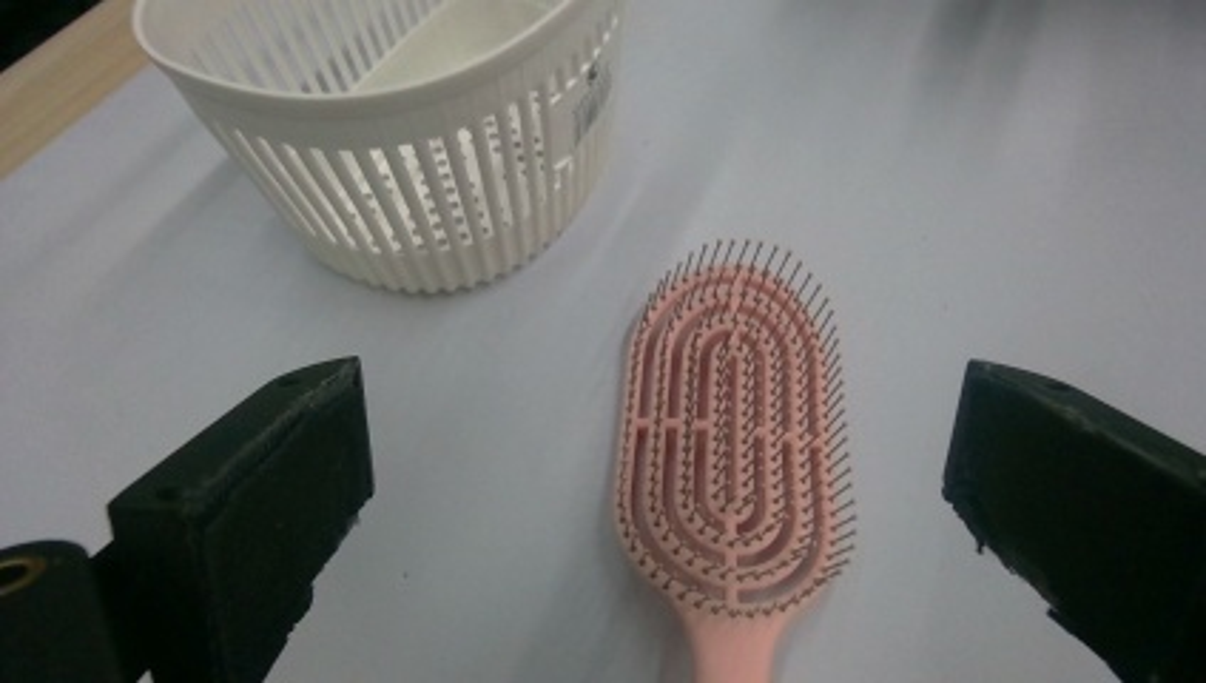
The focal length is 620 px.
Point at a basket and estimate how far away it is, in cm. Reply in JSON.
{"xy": [408, 115], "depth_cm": 15.7}
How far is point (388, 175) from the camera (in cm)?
19.0
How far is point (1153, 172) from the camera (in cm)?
27.2
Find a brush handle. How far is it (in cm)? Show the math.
Position in the image: (729, 641)
Edge pixels: (692, 650), (772, 650)
Span in the image = 772 − 692 = 80 px
Actual span ≈ 2.2 cm
Depth = focal length × actual span / span in the image = 620 × 2.2 / 80 = 17.1 cm
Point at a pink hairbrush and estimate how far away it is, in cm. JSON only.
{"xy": [735, 505], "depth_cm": 18.9}
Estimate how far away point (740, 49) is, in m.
0.319
